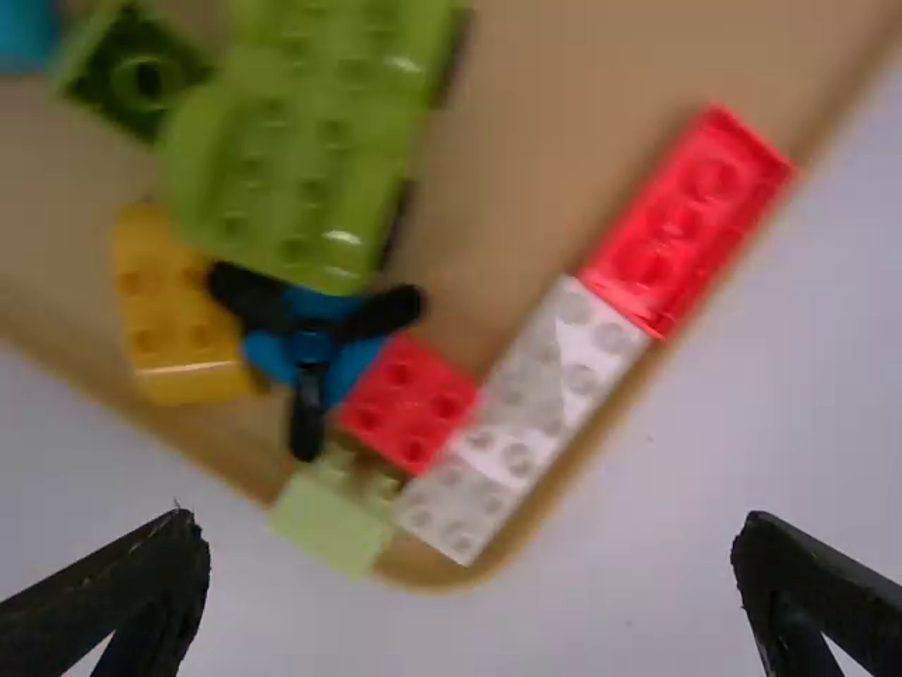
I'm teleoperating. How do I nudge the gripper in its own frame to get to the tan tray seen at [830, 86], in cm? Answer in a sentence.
Move 11.5cm to the right, 7.0cm up and 11.8cm forward.
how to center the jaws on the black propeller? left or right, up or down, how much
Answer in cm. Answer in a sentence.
You'd go 4.2cm to the left and 0.6cm up.
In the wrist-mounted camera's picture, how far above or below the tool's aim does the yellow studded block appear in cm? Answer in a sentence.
The yellow studded block is 1.2cm up.
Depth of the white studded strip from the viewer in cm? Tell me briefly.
About 16.9cm from the camera.
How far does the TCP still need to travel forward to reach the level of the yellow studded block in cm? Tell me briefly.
Close to 6.9cm.
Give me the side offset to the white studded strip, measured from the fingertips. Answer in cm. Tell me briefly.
Approximately 1.5cm to the right.
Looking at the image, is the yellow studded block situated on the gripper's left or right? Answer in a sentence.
I'd say left.
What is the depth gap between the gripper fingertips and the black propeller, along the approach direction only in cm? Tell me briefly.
6.4cm along the approach axis.
